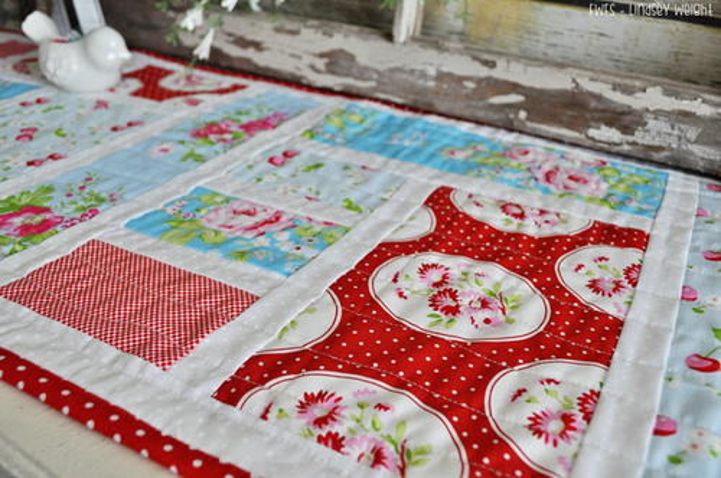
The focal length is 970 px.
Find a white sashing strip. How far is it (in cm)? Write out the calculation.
Pixel: (294, 295)
Edge pixels: (188, 382), (430, 186)
Size in pixels = sqrt((430 - 188)^2 + (382 - 186)^2) = 311 px
True size: about 13.6 cm
Distance from the camera = focal length * true size / size in pixels = 970 * 13.6 / 311 = 42.4 cm
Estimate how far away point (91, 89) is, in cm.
61.3
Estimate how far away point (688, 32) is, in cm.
55.7
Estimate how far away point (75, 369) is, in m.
0.392
